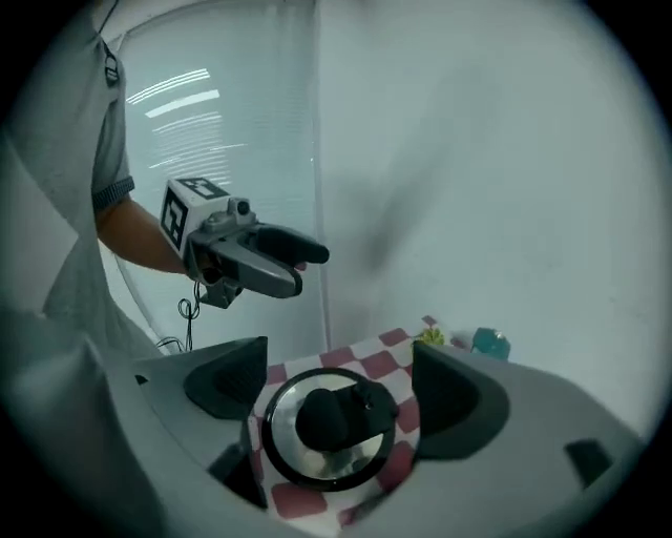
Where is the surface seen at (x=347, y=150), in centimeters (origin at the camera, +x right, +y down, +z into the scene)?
(4.2, -48.5, 57.7)

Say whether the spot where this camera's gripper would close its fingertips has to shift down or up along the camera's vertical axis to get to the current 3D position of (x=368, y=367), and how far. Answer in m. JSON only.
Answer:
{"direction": "down", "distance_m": 0.189}

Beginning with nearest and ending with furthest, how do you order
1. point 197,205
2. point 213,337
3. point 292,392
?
point 197,205 → point 292,392 → point 213,337

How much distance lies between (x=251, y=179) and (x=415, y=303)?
2.615 ft

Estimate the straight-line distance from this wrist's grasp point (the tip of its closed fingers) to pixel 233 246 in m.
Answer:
0.118

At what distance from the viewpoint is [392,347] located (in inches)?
15.43

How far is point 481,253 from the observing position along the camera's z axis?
31.4cm

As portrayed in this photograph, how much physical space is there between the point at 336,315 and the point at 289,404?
0.654 meters

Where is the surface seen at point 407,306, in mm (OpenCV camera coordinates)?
(293, 163, 616)

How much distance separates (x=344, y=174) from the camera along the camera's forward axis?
2.020 feet

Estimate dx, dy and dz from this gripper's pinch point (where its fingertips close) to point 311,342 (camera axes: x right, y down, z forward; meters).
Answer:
(-0.154, 0.418, 0.830)

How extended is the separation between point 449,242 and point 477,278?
130mm

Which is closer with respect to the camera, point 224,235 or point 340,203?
point 224,235

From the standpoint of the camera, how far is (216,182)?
48.5 cm

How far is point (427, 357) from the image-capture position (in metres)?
0.062

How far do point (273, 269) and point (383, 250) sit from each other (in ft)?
2.238

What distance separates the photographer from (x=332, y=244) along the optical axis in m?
0.729

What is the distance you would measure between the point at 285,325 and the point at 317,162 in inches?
32.18

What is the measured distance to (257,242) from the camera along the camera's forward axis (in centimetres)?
19.2

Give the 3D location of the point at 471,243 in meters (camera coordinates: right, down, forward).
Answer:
(0.349, -0.062, 0.336)

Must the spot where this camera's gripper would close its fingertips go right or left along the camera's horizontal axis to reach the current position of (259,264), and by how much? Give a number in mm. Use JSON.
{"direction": "left", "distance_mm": 56}

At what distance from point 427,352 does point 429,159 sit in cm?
56.0

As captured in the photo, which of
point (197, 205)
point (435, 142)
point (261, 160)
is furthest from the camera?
point (261, 160)

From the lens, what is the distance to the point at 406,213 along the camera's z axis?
1.815 ft

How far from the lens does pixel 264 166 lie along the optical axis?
523mm

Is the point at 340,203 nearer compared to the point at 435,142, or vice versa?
the point at 435,142

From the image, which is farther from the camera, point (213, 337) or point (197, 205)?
point (213, 337)
